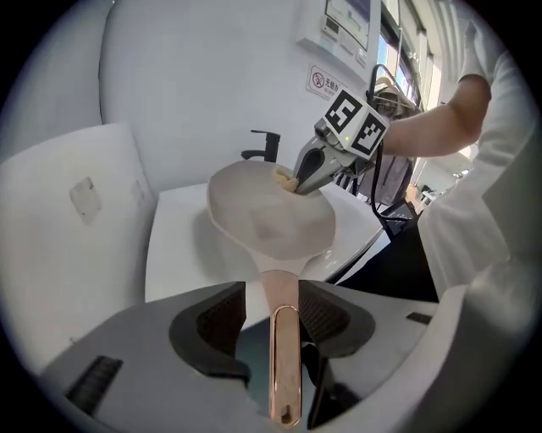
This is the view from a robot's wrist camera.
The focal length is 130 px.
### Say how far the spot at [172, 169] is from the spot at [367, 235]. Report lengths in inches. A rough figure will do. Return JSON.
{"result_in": 26}

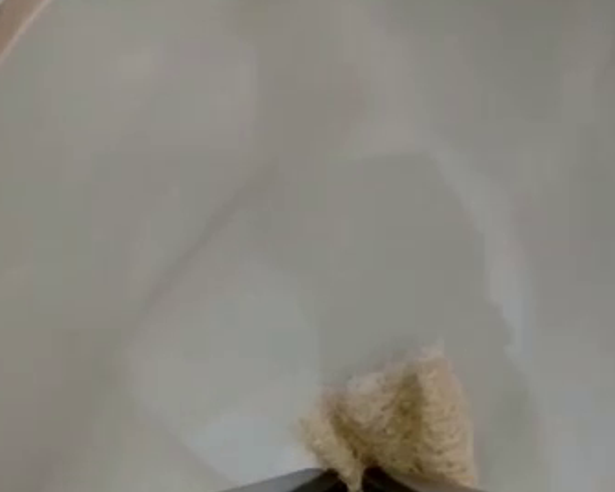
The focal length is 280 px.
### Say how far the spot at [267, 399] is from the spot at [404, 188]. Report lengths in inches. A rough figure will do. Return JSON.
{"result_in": 5}

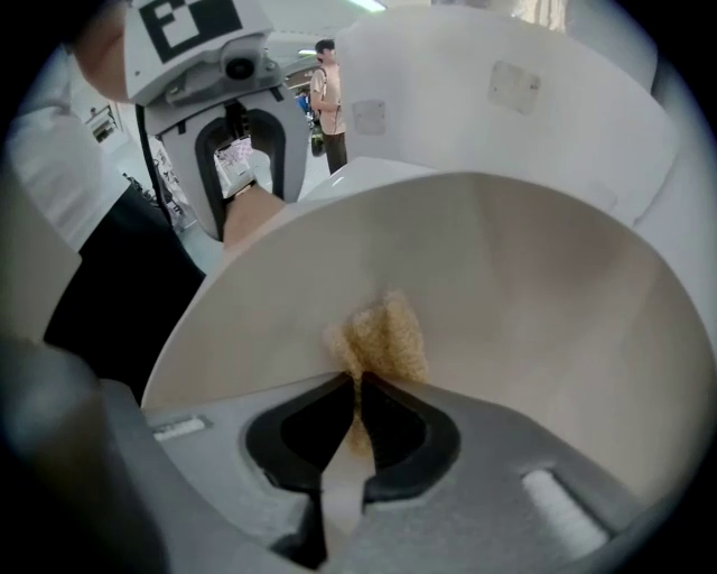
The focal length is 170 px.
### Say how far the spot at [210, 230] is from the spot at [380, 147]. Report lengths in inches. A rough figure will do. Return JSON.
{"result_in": 11}

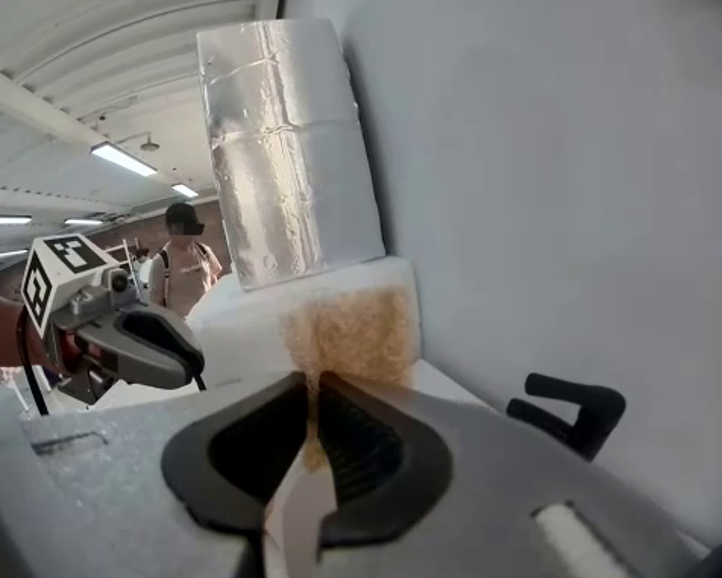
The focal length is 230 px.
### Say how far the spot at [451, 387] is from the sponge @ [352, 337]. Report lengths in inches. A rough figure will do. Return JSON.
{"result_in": 17}

